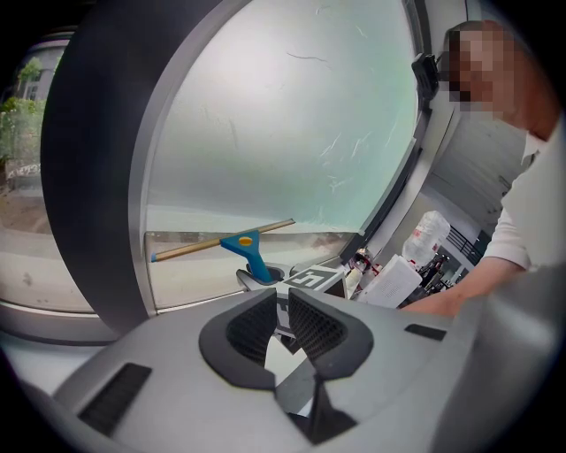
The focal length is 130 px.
[request] Of the two, the point at x=296, y=164 and the squeegee at x=248, y=250, which is closest to the camera?
1. the point at x=296, y=164
2. the squeegee at x=248, y=250
[reply] 2
[request] Depth-wise, how much farther is the point at x=358, y=126 than the point at x=262, y=282?
1. 258 mm
2. 129 mm
[reply] 2
[request] Which is closer: the point at x=326, y=253, the point at x=295, y=297?
1. the point at x=295, y=297
2. the point at x=326, y=253
[reply] 1
[request] Report the depth value at the point at x=174, y=273.
1. 386 mm
2. 577 mm
[reply] 1
[request] How far is the point at x=295, y=297 away from the squeegee at x=248, y=250?
1. 173 mm
2. 360 mm
3. 250 mm
4. 120 mm
[reply] 1
[request] What's the camera's distance to the point at x=172, y=160?
1. 263 mm
2. 153 mm
[reply] 2
